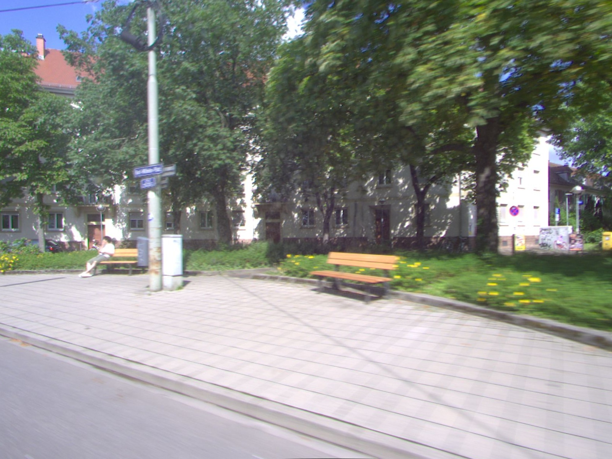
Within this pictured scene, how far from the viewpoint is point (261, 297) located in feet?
26.6

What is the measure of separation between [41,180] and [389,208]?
22.3 metres

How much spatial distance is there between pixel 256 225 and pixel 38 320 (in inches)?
1056

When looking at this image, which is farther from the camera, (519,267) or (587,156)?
(587,156)

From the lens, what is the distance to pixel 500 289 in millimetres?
5630

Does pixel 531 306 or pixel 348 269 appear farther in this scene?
pixel 348 269

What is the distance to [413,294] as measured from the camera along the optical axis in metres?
6.98

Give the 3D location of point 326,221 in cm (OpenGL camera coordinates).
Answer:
(156, 57, -2802)

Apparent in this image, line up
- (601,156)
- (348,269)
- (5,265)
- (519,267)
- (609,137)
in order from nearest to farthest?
(519,267)
(348,269)
(609,137)
(5,265)
(601,156)

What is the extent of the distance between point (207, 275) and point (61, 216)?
28.3m

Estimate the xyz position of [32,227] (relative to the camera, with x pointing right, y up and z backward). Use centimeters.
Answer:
(-2248, 12, -3246)

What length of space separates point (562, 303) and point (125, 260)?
1377 centimetres

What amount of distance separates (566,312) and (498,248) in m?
6.35

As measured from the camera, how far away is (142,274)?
42.6ft

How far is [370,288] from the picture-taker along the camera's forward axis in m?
6.91

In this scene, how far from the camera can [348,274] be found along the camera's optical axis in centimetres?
873

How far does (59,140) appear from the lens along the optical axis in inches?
758

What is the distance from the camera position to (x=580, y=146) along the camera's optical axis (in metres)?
36.0

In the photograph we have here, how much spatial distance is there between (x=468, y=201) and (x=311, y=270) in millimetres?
20241

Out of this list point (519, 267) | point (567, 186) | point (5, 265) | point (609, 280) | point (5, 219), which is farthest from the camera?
point (567, 186)

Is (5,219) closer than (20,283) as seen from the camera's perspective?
No

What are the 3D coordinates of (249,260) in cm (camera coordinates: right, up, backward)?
(-195, -105, -1326)

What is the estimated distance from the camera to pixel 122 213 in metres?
34.1
